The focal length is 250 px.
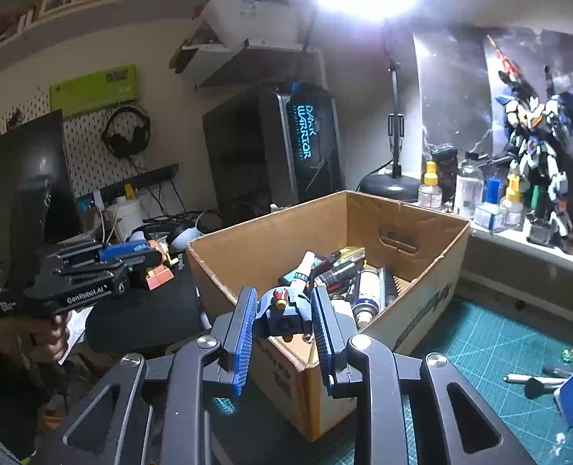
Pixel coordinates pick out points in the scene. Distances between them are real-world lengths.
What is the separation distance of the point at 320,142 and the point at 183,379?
1.906 ft

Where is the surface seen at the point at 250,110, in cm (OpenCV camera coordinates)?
(-9.1, -30.7, 58.4)

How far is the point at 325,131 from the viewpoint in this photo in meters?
0.573

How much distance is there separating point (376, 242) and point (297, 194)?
206mm

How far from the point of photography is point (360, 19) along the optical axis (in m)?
0.460

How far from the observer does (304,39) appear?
1.882 feet

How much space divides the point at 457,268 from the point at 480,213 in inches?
3.72

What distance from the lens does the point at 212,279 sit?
9.65 inches

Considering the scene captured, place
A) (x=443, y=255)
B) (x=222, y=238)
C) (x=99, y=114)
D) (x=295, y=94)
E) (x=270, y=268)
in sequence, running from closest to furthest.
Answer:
(x=443, y=255), (x=222, y=238), (x=270, y=268), (x=295, y=94), (x=99, y=114)

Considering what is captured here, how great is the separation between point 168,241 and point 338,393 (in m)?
0.671

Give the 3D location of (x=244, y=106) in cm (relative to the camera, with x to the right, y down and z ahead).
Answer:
(-10.7, -32.6, 59.2)

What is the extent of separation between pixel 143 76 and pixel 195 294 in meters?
0.854

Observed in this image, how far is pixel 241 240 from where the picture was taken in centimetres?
39.0

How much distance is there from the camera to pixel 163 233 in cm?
77.0

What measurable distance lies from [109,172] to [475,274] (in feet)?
3.818

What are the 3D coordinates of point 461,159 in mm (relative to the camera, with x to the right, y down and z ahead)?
(303, -125, 348)

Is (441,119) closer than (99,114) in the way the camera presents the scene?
Yes

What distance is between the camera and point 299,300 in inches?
4.34

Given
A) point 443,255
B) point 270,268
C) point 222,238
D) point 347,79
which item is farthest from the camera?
point 347,79

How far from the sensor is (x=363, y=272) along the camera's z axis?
0.419m

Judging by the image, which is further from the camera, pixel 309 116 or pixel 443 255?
pixel 309 116

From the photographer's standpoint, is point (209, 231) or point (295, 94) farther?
point (209, 231)

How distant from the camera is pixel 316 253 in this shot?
49.8 centimetres
